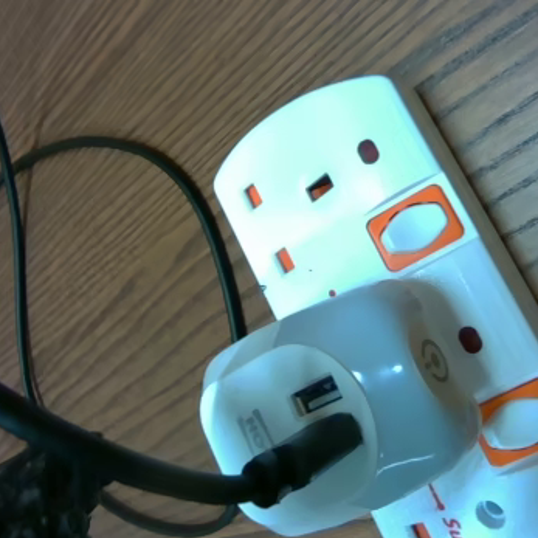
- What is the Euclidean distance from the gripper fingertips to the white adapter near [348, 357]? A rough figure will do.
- 0.02 metres
